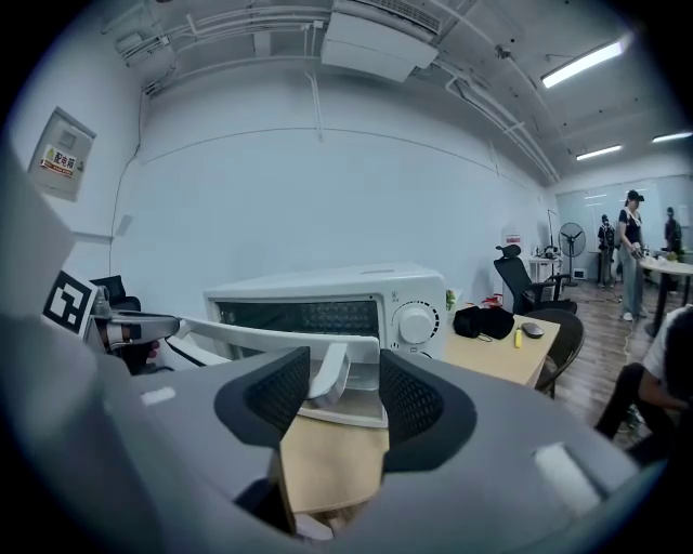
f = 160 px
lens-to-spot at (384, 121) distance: 119.8 cm
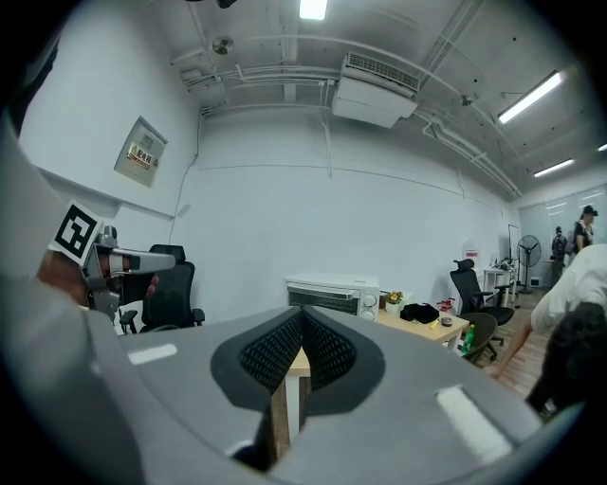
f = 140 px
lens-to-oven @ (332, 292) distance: 54.3 cm
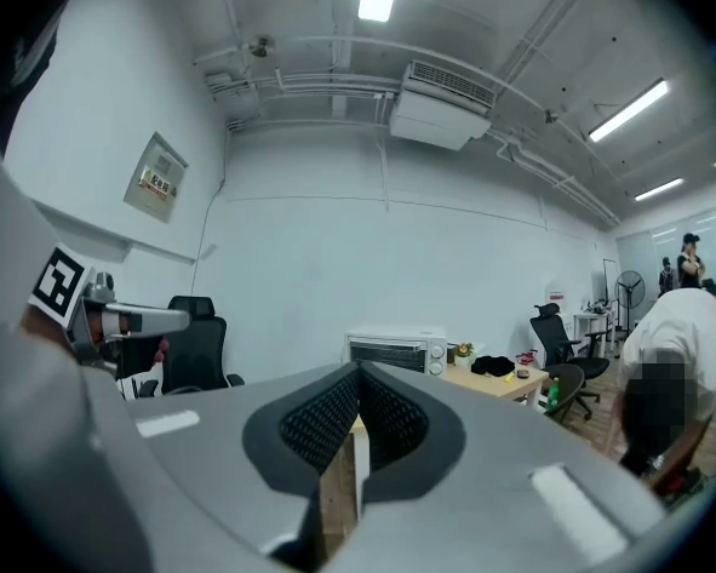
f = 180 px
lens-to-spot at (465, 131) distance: 132.7 cm
